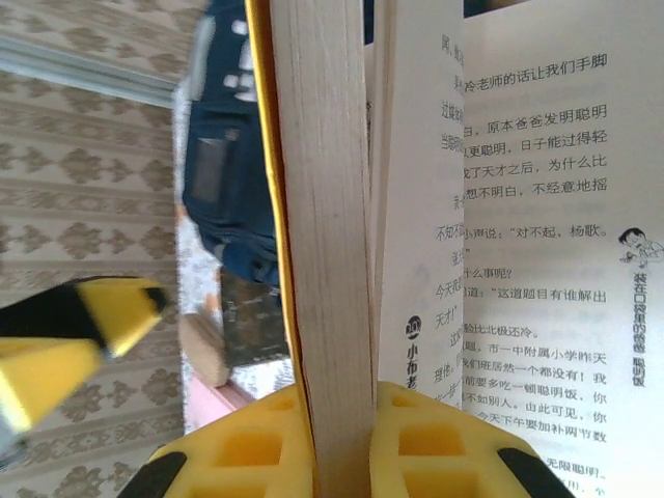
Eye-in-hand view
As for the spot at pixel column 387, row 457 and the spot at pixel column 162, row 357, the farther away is the spot at pixel column 162, row 357.
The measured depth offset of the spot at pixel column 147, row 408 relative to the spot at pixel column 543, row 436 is 646 mm.
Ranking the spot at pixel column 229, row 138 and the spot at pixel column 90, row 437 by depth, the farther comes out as the spot at pixel column 90, row 437.
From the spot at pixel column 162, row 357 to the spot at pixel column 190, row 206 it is 406 mm.
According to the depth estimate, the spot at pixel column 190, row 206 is 525 mm from the camera.
